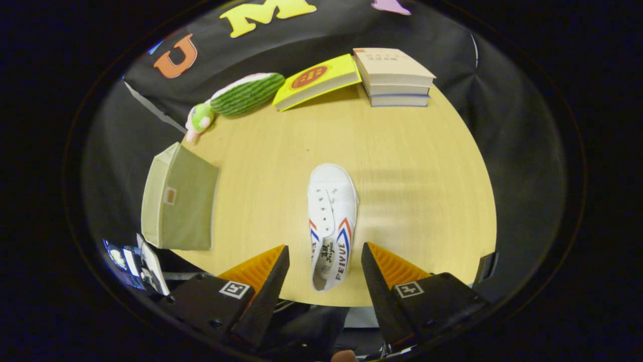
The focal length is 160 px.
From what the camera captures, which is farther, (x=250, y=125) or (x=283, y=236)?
(x=250, y=125)

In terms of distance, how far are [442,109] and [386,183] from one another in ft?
1.11

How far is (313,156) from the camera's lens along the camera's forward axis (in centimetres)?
35.7

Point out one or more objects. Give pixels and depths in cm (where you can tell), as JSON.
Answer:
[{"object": "white shoe", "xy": [331, 220], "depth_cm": 24.7}, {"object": "beige storage box", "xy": [179, 198]}, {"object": "green plush toy", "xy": [237, 98], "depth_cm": 38.6}, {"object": "yellow book", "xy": [317, 81], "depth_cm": 33.4}, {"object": "wooden counter", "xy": [412, 190], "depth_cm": 28.3}]

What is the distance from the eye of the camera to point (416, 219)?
0.26 m

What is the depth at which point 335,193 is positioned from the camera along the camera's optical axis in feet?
0.87

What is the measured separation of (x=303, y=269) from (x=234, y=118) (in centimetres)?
61.3

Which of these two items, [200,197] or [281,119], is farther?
[281,119]

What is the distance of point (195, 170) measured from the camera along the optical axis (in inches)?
12.17

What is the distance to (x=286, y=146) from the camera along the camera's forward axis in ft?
1.27

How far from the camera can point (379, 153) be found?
327 millimetres

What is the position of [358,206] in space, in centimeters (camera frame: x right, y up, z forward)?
(6.1, -5.0, 29.6)

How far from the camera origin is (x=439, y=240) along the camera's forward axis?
232mm

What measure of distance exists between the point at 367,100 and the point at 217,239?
0.60m

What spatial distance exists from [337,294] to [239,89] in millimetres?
658

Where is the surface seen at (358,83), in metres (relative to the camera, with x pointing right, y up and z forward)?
(0.106, 0.375, 0.425)

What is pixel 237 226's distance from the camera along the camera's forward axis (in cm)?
33.3

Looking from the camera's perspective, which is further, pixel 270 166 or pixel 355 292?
pixel 270 166
